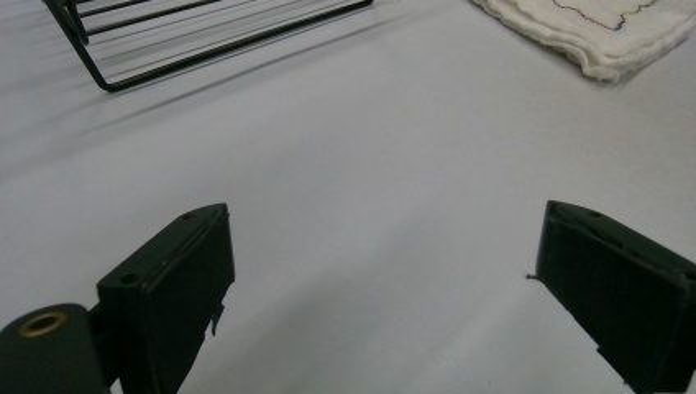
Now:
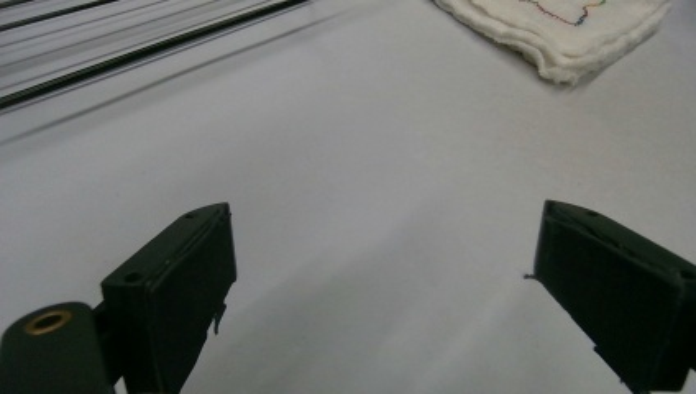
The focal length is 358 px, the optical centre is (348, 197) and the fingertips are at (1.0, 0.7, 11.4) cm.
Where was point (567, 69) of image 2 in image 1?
[609, 68]
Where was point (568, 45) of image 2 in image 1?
[610, 46]
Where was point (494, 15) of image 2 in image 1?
[540, 20]
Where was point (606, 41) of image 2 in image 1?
[645, 44]
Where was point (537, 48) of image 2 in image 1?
[581, 49]
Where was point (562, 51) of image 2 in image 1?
[604, 52]
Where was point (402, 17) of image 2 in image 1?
[455, 21]
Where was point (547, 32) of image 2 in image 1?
[590, 35]
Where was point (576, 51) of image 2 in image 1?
[618, 52]
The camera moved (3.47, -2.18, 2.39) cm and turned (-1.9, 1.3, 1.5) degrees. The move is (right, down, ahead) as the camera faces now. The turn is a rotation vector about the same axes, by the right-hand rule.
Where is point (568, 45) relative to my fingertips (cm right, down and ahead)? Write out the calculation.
In image 1: (610, 46)
Lens distortion: small
Without the rotation = (610, 46) rotated by (1.9, -1.3, -1.5) degrees = (597, 28)
Shift in x = 597 − 568 = 29 px
Pixels from centre = 597 − 348 = 249 px
Depth = (focal length × move right − pixels from centre × move ahead) ÷ shift = (358 × 3.47 − 249 × 2.39) ÷ 29 = (1242.26 − 595.11) ÷ 29 = 647.15 ÷ 29 = 22.3 cm
Right of the camera ≈ 13.9 cm
Down from the camera ≈ -9.6 cm
Offset = (right, down, depth) − fingertips = (13.9, -9.6, 22.3) − (1.0, 0.7, 11.4) = (12.9, -10.3, 10.9) cm
If I closed now, would that point be between the fingertips? no
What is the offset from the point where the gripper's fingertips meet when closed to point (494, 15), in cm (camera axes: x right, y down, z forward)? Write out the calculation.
In image 1: (540, 20)
Lens distortion: small
Without the rotation = (540, 20) rotated by (1.9, -1.3, -1.5) degrees = (528, 2)
Shift in x = 528 − 494 = 34 px
Pixels from centre = 528 − 348 = 180 px
Depth = (focal length × move right − pixels from centre × move ahead) ÷ shift = (358 × 3.47 − 180 × 2.39) ÷ 34 = (1242.26 − 430.2) ÷ 34 = 812.06 ÷ 34 = 23.9 cm
Right of the camera = (x − centre x) × depth ÷ focal length = (494 − 348) × 23.9 ÷ 358 = 9.7 cm
Down from the camera = (y − centre y) × depth ÷ focal length = (15 − 197) × 23.9 ÷ 358 = -12.2 cm
Offset = (right, down, depth) − fingertips = (9.7, -12.2, 23.9) − (1.0, 0.7, 11.4) = (8.7, -12.9, 12.5) cm
If I closed now, would that point be between the fingertips? no
